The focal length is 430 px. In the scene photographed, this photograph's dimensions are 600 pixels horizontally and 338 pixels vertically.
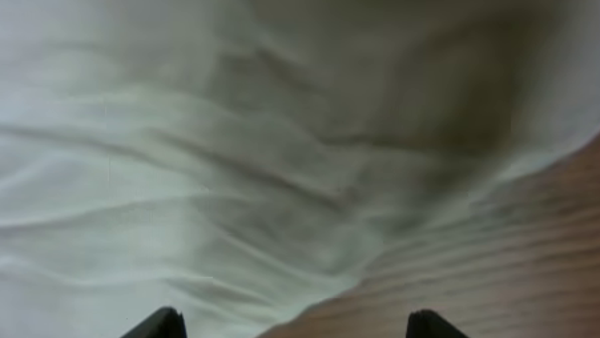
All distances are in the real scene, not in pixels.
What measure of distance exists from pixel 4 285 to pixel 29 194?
73mm

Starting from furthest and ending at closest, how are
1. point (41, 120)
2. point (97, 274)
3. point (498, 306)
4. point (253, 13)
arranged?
1. point (97, 274)
2. point (498, 306)
3. point (41, 120)
4. point (253, 13)

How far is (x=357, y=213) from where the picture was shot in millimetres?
152

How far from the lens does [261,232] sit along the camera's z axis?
16.4 centimetres

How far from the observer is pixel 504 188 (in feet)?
0.450

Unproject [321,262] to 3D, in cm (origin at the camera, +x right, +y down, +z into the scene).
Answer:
(0.8, 3.7, 16.9)

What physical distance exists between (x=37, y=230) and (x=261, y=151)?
0.367 feet

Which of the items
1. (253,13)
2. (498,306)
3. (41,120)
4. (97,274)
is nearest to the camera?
(253,13)

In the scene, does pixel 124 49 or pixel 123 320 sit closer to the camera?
pixel 124 49

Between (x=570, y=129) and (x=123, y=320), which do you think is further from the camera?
(x=123, y=320)

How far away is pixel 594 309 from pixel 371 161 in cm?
10.8

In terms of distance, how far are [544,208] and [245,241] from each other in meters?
0.105

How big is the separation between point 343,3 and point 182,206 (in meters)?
0.094

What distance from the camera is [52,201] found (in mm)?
170

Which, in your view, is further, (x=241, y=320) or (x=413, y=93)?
(x=241, y=320)

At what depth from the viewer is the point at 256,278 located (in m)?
0.180

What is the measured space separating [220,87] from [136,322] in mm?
143

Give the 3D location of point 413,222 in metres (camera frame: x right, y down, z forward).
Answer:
(0.039, 0.019, 0.151)

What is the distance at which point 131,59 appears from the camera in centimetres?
12.8

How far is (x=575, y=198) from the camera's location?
0.136 m

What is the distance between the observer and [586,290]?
0.520 feet

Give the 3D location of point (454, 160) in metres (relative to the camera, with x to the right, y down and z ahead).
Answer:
(0.048, -0.003, 0.134)

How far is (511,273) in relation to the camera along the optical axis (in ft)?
0.519
